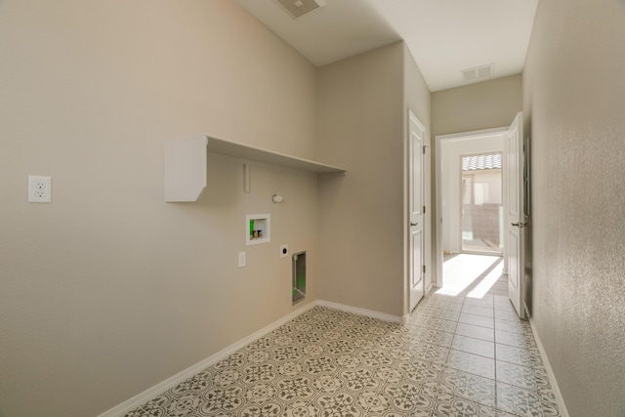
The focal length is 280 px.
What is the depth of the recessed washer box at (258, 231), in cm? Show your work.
Opposite edges: (258, 214), (258, 244)
Actual span ~ 26.5 cm
Apparent span = 244 - 214 = 30 px
Depth = focal length * actual span / apparent span = 280 * 26.5 / 30 = 247.3 cm
